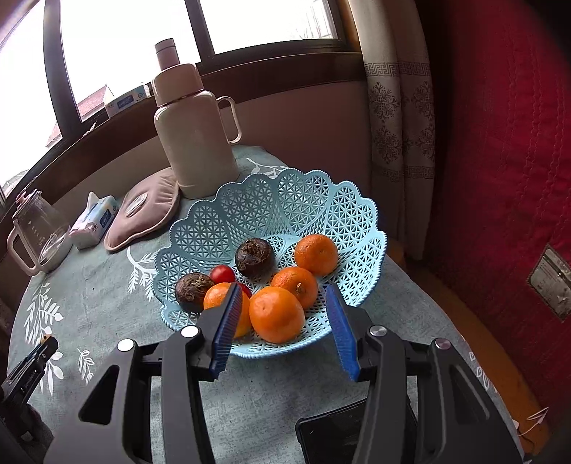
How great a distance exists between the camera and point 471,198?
0.623 metres

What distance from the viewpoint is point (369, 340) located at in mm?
73

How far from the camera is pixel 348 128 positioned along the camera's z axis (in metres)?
0.748

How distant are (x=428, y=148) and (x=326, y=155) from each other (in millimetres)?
401

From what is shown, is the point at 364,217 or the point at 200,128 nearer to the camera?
the point at 364,217

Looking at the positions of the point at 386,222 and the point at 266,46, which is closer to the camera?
the point at 266,46

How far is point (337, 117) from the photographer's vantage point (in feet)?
2.324

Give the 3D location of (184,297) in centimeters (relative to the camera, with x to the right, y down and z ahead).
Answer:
(-8.5, 5.6, 17.0)

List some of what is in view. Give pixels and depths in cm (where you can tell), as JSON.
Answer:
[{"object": "red wall", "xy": [503, 140]}, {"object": "dark phone", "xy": [343, 431]}, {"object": "light blue lattice basket", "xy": [284, 202], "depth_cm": 27.5}]

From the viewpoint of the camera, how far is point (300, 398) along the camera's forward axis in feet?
0.422

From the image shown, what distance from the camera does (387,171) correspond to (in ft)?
2.558

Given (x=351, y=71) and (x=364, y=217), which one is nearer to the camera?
(x=364, y=217)

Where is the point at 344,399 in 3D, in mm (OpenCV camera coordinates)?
(42, 117, 120)

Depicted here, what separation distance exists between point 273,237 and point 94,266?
33.4cm

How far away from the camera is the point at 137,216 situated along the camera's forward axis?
1.055ft

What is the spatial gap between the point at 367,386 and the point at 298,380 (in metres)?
0.051

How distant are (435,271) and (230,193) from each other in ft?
3.393

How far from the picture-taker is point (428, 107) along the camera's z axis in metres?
0.579
